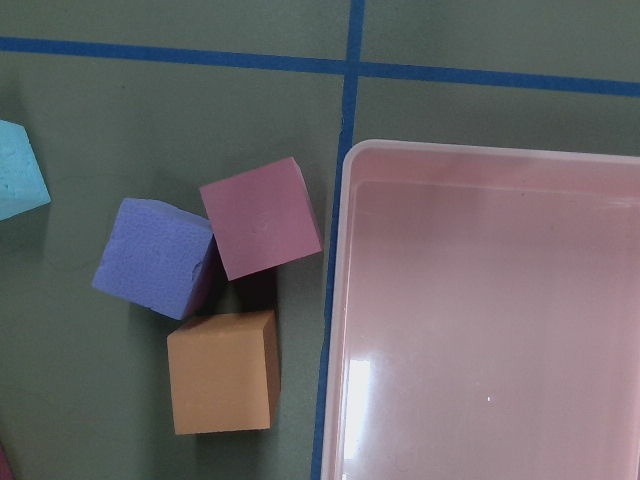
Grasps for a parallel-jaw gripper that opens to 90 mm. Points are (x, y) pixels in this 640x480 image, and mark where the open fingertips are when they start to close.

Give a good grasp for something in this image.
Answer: [[165, 380], [294, 356]]

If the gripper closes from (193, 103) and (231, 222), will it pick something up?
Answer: No

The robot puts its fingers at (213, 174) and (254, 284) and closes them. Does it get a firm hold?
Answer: Yes

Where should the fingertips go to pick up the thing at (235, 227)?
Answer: [[245, 160], [286, 276]]

